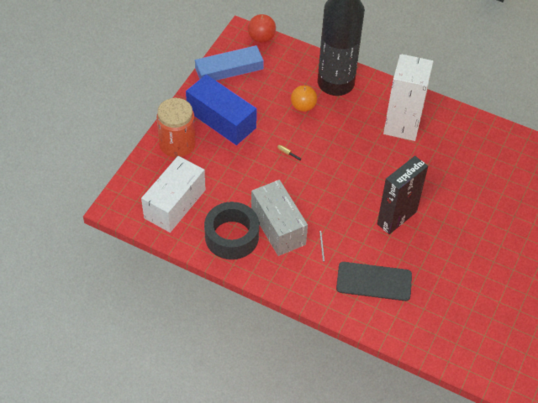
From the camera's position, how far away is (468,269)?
210.6 cm

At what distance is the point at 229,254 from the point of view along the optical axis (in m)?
2.090

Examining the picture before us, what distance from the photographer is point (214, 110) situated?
2245mm

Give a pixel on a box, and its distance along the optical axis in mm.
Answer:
(408,96), 2188 mm

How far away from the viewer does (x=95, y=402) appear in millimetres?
2901

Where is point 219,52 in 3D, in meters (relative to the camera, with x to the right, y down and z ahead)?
(-0.117, -0.356, 2.441)

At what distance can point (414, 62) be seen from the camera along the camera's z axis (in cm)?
218.4

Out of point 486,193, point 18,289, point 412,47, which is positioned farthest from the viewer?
point 412,47

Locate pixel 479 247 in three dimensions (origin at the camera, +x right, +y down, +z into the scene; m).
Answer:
(0.440, 0.096, 2.137)

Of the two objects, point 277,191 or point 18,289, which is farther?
point 18,289

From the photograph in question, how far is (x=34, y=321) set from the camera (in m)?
3.045

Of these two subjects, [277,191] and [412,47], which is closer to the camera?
[277,191]

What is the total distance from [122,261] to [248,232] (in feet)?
3.835

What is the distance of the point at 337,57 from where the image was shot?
7.435 ft

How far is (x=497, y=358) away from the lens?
6.527 feet

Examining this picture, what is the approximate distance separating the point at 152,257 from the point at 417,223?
1.228 m

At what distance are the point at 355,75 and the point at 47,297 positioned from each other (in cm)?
128.3

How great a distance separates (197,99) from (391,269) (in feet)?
1.877
